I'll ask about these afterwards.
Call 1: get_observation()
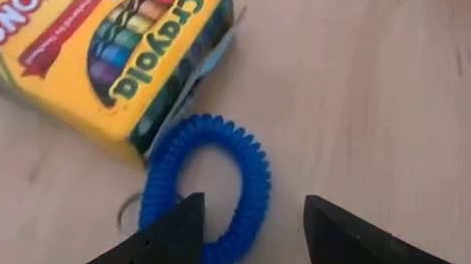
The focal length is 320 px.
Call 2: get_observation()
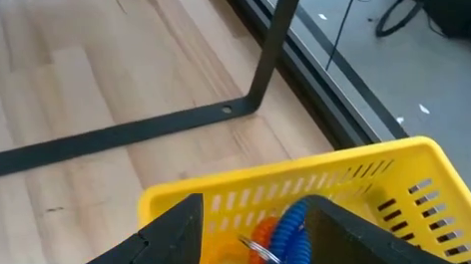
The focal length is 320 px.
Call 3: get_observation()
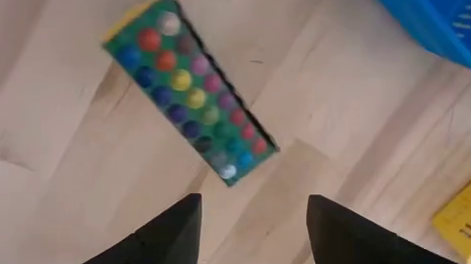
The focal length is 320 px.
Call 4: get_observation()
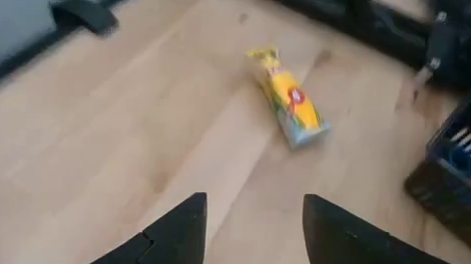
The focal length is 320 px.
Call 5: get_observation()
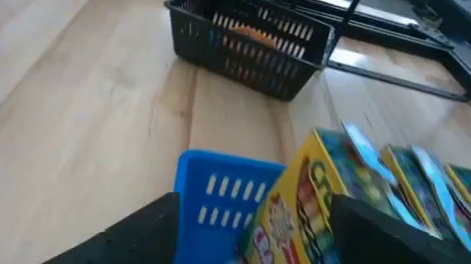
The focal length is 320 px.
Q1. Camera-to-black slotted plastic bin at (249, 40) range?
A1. 28.6 centimetres

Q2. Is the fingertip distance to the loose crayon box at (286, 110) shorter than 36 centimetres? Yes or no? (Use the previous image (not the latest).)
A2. yes

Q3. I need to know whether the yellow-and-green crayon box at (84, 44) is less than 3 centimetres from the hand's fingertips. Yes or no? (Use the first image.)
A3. no

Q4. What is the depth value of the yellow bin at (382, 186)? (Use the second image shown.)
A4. 18.9 centimetres

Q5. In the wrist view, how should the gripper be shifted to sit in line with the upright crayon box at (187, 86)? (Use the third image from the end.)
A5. left 2.5 centimetres; up 3.7 centimetres

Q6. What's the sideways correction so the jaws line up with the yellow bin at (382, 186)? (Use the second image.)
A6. right 7.9 centimetres

